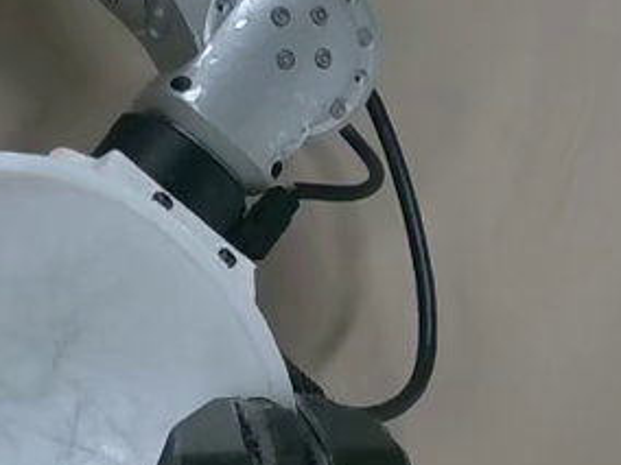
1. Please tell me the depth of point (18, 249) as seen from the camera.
Approx. 4.0 inches.
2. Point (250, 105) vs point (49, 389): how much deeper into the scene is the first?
Approx. 4.9 inches.
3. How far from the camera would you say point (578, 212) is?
Approx. 15.9 inches.
